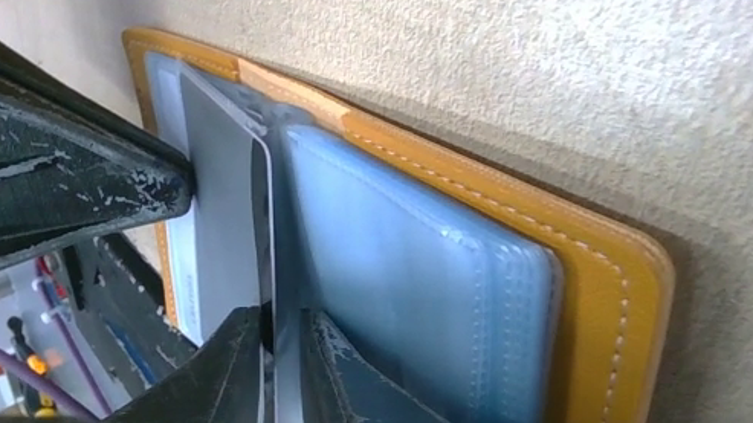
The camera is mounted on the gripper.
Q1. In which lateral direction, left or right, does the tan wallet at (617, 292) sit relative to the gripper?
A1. right

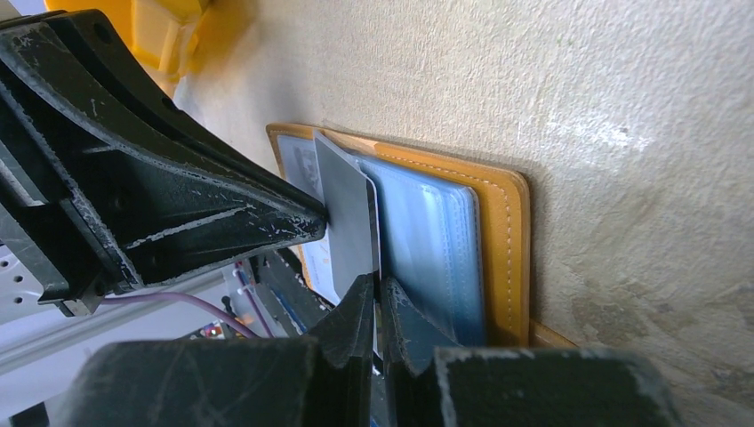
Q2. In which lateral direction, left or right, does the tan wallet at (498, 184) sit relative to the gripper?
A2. right

